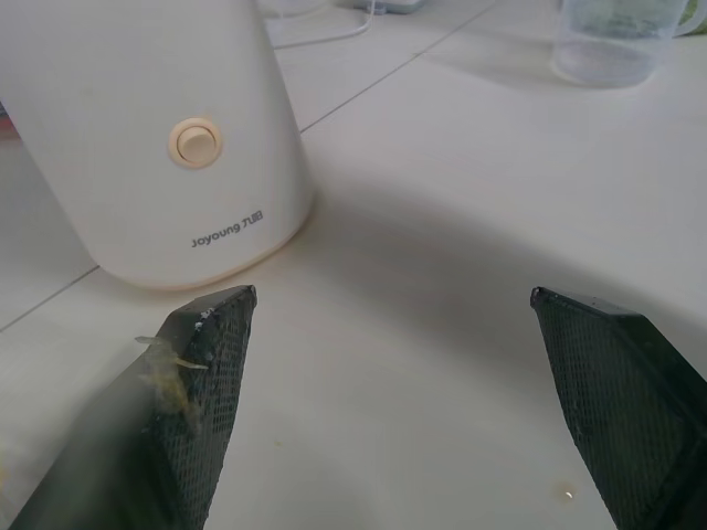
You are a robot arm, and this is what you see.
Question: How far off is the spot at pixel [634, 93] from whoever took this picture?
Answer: Its depth is about 34.6 centimetres.

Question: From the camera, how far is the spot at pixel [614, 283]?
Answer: 21.0 centimetres or so.

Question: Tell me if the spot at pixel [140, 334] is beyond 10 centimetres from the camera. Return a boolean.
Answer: true

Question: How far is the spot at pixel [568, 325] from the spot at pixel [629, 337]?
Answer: Close to 1.6 centimetres.

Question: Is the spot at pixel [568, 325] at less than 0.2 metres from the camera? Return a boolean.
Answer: true

